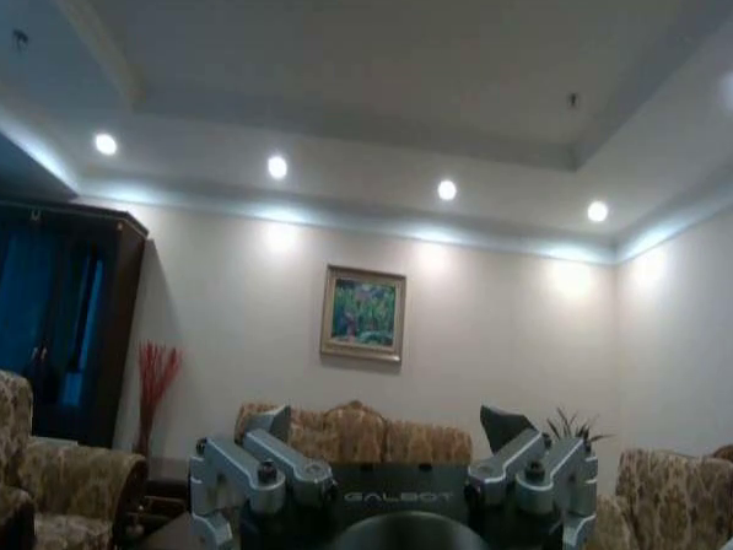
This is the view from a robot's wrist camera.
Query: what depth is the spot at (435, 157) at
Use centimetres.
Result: 328.1 cm
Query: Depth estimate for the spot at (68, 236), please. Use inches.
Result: 138.3 in
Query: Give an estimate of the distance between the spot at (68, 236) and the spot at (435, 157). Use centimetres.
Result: 325.5 cm
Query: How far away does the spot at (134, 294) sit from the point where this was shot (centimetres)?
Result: 377.4 cm
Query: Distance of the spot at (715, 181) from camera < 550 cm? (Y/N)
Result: Y
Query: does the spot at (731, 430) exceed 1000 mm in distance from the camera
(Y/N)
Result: Y
